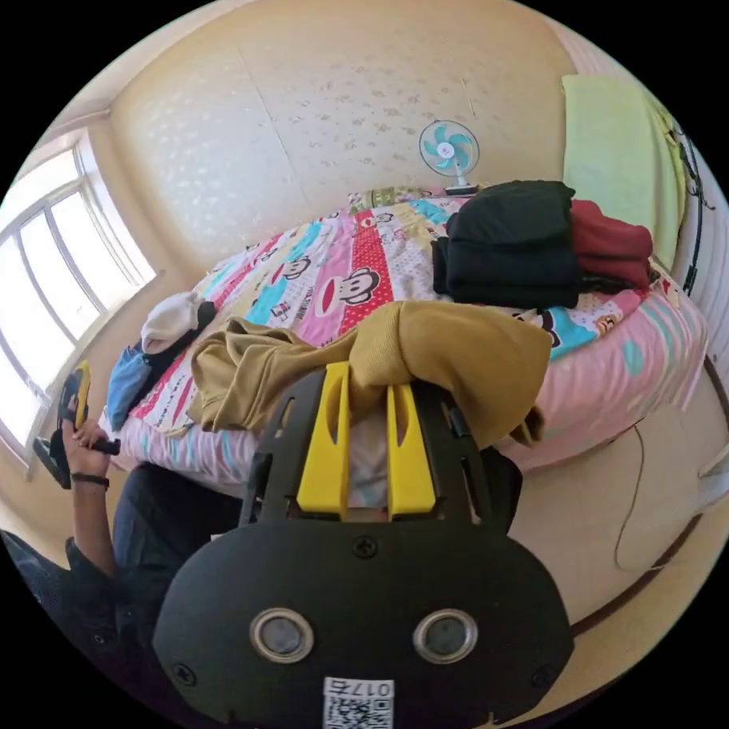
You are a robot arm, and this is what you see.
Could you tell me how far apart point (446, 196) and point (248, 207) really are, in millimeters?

Looks like 1505 mm.

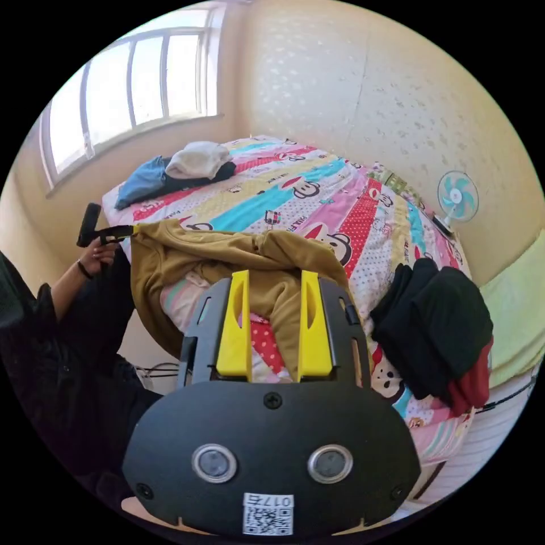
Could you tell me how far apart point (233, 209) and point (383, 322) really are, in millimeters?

Looks like 582 mm.

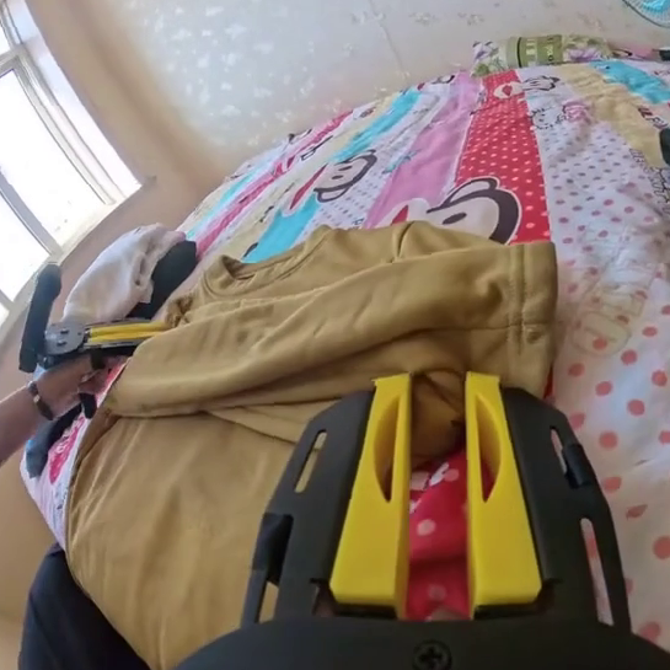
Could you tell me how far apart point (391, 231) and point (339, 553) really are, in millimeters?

Looks like 324 mm.

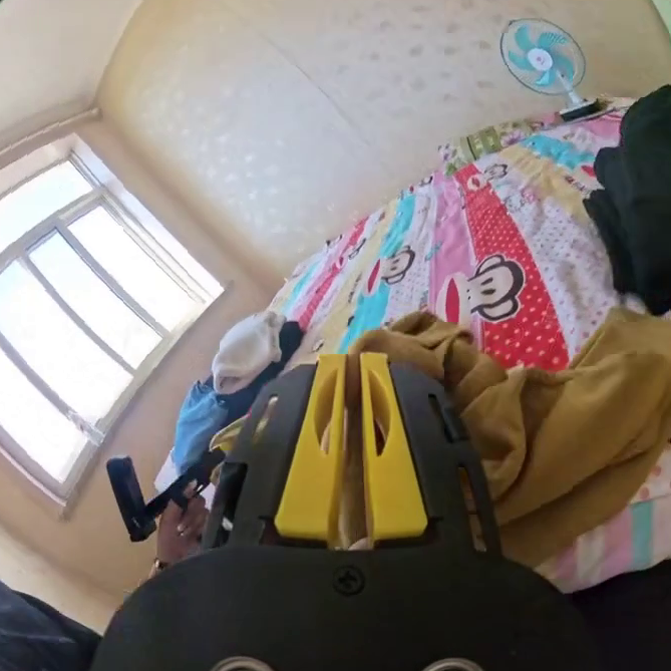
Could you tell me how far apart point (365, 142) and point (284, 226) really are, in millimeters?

Looks like 860 mm.

